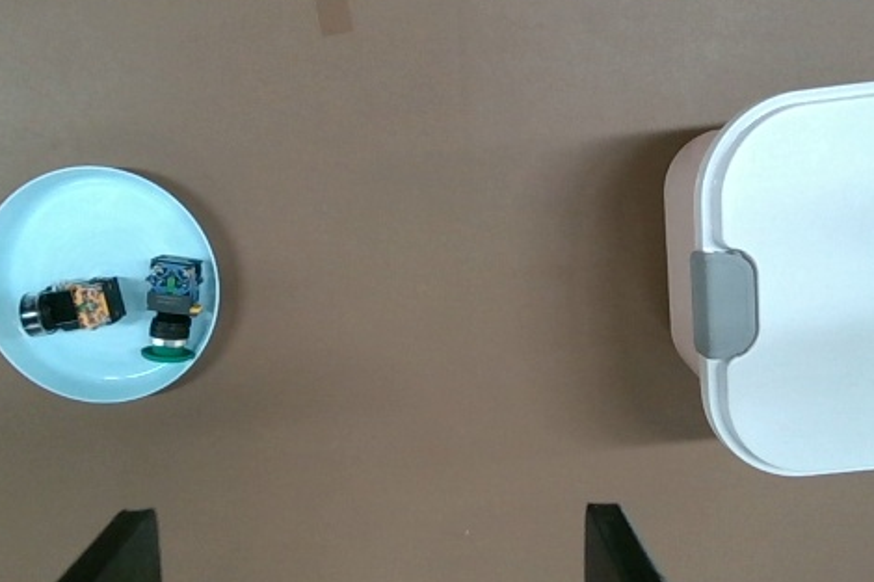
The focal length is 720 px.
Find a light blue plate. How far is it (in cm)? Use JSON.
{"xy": [88, 220], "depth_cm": 55.4}
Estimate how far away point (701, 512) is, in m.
0.60
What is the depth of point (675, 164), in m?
0.52
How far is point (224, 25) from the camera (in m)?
0.54
